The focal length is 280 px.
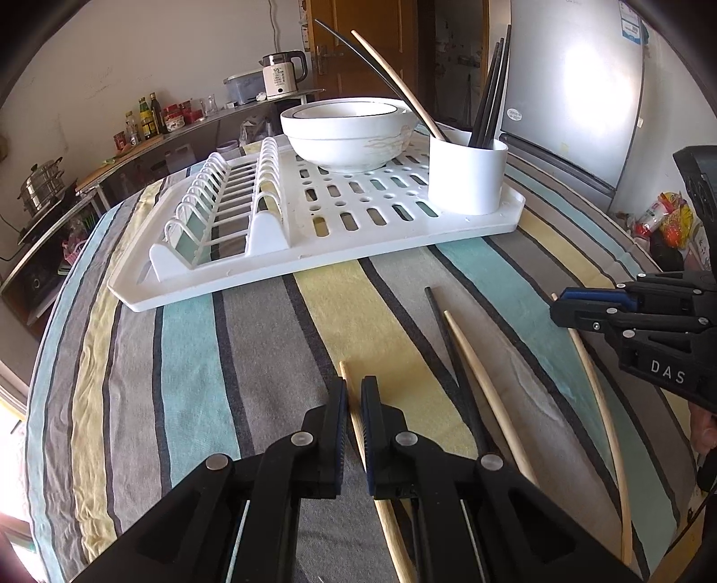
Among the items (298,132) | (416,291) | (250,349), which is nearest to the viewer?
(250,349)

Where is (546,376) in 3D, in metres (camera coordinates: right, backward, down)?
(0.108, -0.126, 0.035)

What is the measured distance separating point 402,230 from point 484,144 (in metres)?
0.12

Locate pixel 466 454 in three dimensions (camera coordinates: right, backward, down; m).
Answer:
(0.051, -0.107, 0.064)

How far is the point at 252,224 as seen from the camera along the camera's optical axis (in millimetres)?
169

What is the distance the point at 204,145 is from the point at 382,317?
63.10 inches

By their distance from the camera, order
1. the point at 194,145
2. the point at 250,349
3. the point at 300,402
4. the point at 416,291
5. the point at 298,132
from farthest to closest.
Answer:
the point at 194,145 → the point at 298,132 → the point at 416,291 → the point at 250,349 → the point at 300,402

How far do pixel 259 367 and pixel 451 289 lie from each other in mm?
125

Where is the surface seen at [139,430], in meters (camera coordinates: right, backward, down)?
(-0.127, -0.114, 0.068)

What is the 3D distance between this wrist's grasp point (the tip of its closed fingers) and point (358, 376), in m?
0.007

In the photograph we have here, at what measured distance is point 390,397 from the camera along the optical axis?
0.420 feet

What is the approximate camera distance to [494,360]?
13.6cm

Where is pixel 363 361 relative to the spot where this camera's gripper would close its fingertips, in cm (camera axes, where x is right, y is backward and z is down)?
(0.4, -1.1, -1.0)

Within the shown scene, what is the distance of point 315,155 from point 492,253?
0.643 feet

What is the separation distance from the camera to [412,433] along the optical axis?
0.08 metres

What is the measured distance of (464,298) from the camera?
0.17 meters

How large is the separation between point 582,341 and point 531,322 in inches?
1.71

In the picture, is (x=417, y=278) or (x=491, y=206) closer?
(x=417, y=278)

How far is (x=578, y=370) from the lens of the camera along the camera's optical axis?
0.413ft

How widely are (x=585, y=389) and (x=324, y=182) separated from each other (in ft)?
0.96

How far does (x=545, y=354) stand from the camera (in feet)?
0.44

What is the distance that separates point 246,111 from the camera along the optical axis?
3.650 ft

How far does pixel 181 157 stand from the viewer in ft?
3.38

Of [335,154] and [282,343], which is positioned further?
[335,154]

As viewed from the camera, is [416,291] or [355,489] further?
[416,291]

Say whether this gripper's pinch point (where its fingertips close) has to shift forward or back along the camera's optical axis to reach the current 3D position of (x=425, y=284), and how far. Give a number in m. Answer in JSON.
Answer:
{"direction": "forward", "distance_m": 0.044}

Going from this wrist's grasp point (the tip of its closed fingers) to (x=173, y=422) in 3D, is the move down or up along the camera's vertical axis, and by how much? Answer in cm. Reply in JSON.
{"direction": "down", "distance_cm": 2.5}
